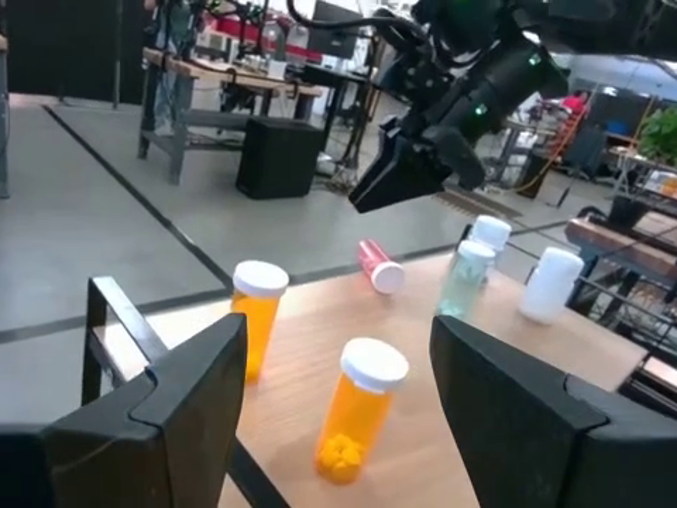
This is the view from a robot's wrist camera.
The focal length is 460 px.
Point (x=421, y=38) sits 39.2 centimeters from the camera.
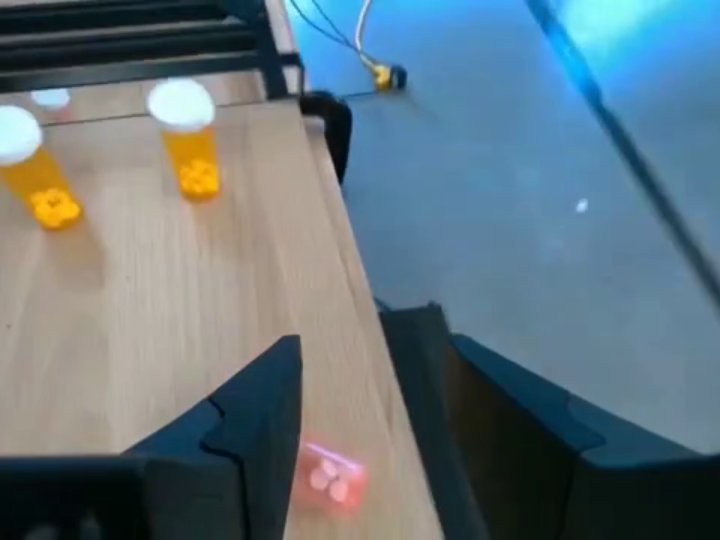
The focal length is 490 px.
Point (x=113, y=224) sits 23.7 centimeters from the camera.
